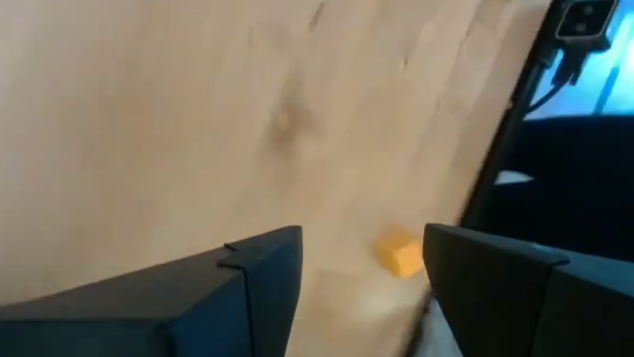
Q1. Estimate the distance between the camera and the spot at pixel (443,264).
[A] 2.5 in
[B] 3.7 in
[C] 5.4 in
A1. [B]

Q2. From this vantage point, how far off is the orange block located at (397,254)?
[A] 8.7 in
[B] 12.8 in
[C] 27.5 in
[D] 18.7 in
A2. [B]

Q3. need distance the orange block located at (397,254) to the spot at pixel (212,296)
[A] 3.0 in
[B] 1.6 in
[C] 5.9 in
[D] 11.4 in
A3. [D]

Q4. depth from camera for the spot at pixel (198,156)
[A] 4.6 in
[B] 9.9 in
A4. [B]

